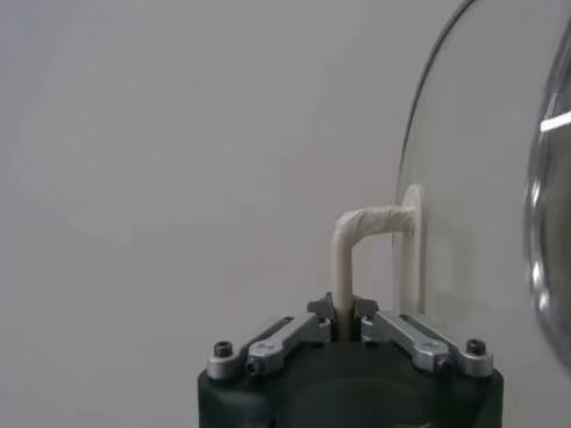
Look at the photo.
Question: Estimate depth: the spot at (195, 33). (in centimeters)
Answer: 57

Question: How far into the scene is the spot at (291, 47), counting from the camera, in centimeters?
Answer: 56

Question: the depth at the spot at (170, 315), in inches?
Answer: 20

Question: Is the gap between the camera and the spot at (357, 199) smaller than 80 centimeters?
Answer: Yes.

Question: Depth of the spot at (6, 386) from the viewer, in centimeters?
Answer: 53

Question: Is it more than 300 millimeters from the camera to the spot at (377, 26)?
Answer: Yes.

